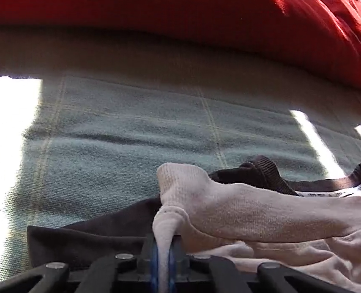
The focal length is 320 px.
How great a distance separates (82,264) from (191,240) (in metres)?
0.067

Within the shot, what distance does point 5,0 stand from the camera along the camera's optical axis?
1.128ft

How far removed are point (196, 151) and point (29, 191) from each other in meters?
0.152

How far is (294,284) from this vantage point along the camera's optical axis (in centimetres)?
8.5

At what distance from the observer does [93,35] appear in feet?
1.367

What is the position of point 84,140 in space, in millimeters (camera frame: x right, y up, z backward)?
(-83, 6, -265)

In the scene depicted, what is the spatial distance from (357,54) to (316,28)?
0.396 feet

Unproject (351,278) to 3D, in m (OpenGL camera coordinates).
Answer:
(0.131, -0.097, -0.199)

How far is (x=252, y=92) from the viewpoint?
41.1cm

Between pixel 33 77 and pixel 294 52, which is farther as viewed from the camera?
pixel 294 52

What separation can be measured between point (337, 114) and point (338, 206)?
0.847 ft

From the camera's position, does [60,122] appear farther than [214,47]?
No

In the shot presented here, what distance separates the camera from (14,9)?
14.02 inches

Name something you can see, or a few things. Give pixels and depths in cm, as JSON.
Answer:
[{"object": "dark brown-black garment", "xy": [82, 237], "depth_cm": 18.5}]

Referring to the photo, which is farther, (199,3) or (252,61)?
(252,61)

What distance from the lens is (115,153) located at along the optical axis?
10.41 inches

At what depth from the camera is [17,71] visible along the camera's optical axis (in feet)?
1.046

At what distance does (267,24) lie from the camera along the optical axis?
45.3cm
